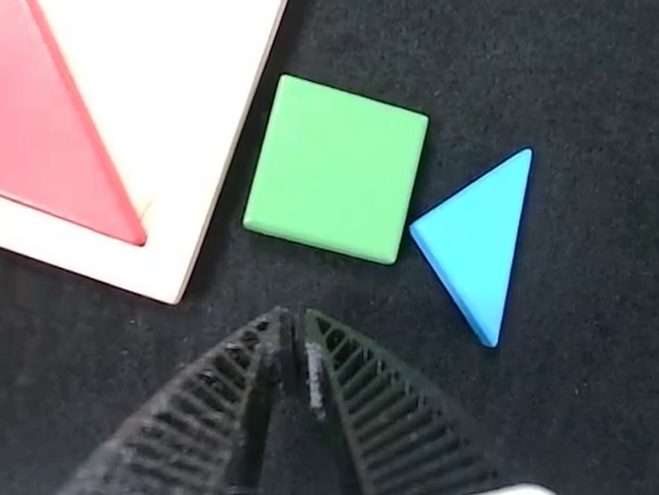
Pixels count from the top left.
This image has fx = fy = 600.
### How far away does the green square at (336,168) sit from the point where this was shot?
1: 51.0 centimetres
2: 14.2 centimetres
3: 26.9 centimetres
2

### What's the z-distance of the light blue triangle at (481,241) from the camera?
1: 14.6 centimetres
2: 7.6 centimetres
1

### Looking at this photo, what's the depth of point (111,101)?
1: 14.5 centimetres
2: 8.8 centimetres
1

